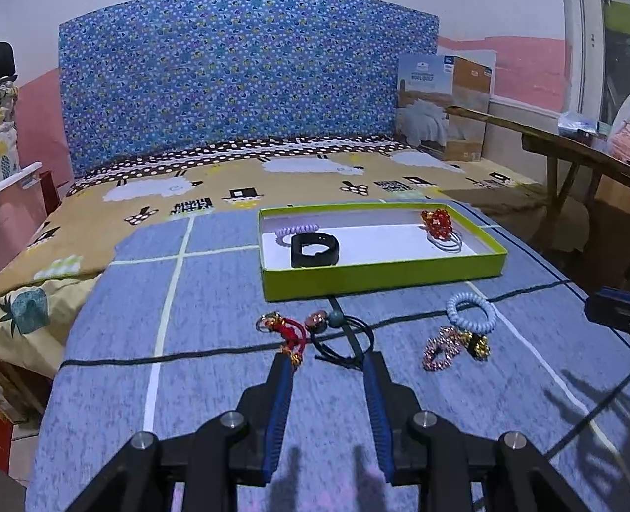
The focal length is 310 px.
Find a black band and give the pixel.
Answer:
(314,251)

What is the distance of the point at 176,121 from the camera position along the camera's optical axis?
1.181 metres

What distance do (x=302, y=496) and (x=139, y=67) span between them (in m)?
1.510

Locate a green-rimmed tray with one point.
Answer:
[381,279]

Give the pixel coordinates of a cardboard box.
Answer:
(450, 101)

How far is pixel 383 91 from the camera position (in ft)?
4.662

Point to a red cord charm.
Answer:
(289, 334)

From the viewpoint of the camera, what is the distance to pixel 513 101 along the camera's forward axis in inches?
43.95

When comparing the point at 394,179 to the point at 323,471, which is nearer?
the point at 323,471

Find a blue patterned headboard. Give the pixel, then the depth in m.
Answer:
(247, 76), 1.192 m

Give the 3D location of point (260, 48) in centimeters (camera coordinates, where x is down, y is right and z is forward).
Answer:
(-95.0, -25.3, 114.0)

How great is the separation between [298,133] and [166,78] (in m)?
0.698

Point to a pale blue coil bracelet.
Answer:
(472,311)

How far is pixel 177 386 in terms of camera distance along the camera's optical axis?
18.5cm

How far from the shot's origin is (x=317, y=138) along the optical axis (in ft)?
4.646

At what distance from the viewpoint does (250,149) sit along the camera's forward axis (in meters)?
1.265

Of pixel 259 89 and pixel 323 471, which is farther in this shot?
pixel 259 89

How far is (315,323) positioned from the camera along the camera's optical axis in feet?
0.780

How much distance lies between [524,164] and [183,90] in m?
1.588

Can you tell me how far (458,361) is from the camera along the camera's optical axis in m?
0.209

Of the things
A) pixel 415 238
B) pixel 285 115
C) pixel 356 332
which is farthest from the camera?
pixel 285 115

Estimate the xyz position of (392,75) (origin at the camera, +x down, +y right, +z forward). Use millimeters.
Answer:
(-974, 398, 1384)

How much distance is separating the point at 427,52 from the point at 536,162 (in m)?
0.864
